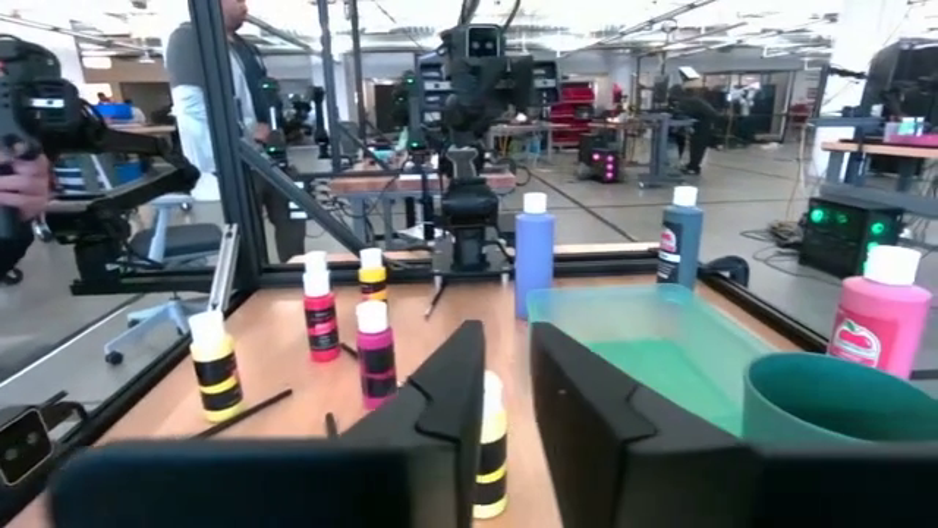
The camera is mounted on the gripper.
Question: What's the biggest dimension of the yellow bottle at <213, 343>?
Answer: 4.0 inches

Question: checking depth order, the yellow bottle at <213, 343> or the pink bottle at <884, 307> nearer the camera?
Answer: The pink bottle

Question: In this picture, how far from the camera is the teal cup?
Answer: 11.1 inches

